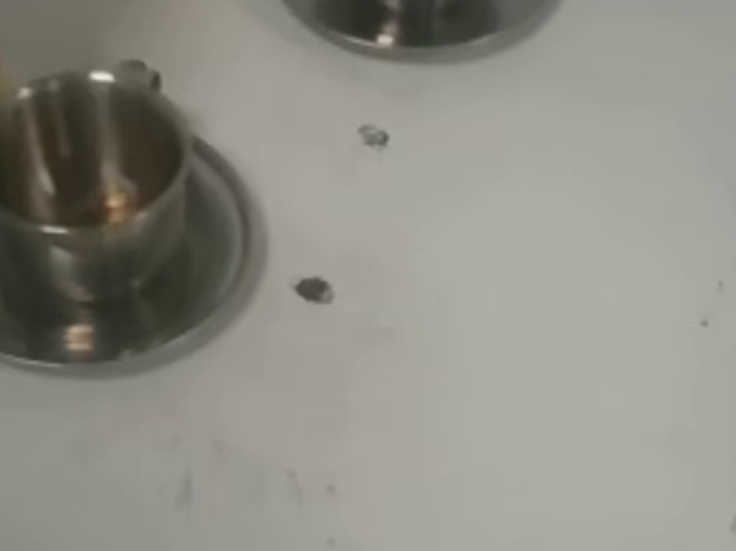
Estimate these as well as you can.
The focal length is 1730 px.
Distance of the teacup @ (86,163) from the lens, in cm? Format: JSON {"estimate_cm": 47.9}
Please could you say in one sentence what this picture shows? The picture shows a shiny metal cup on a saucer on a marked whitish surface, with part of another metal item at the top.
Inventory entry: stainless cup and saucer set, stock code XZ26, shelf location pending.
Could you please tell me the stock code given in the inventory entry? XZ26
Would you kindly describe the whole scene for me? A shiny metal cup sits on a matching saucer at the left of a pale surface, and part of another round metal item shows at the top edge. The surface has two noticeable dark marks near the middle and some fainter smudges and specks elsewhere. The picture is slightly blurry.
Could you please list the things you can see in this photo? A metal cup, metal saucers, and a marked white surface
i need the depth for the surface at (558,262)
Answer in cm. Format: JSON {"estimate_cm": 49.0}
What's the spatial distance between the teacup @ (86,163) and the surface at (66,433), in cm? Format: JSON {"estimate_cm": 8.0}
